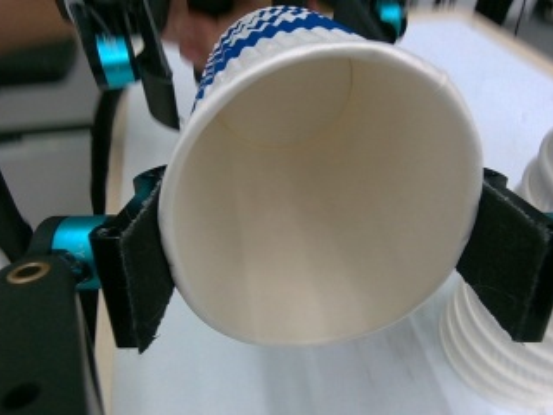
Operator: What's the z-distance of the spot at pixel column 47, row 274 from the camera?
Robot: approximately 6.7 cm
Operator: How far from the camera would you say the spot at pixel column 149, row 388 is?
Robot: approximately 20.8 cm
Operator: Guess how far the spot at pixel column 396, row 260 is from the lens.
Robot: approximately 11.5 cm
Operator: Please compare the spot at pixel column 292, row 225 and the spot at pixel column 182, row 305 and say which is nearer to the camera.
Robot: the spot at pixel column 292, row 225
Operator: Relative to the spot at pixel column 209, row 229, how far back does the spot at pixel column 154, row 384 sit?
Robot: approximately 10.1 cm
